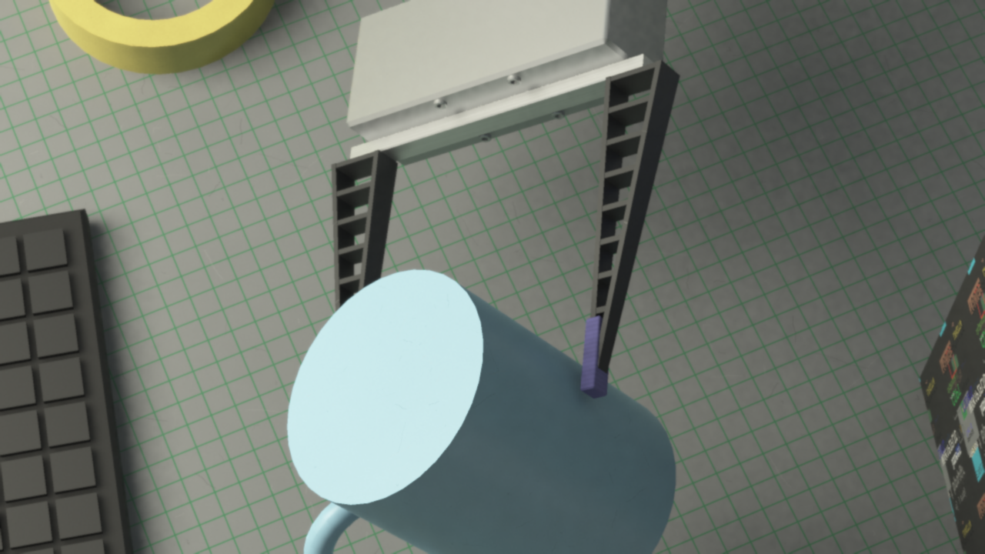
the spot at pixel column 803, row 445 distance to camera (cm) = 95.1
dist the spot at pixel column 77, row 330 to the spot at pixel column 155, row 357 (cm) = 3.3
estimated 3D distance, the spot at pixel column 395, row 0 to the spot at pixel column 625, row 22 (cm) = 20.8
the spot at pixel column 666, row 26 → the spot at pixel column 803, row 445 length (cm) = 19.6
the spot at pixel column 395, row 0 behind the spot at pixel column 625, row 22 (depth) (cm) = 18.6
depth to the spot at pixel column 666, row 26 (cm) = 102.6
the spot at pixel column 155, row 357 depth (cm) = 96.5
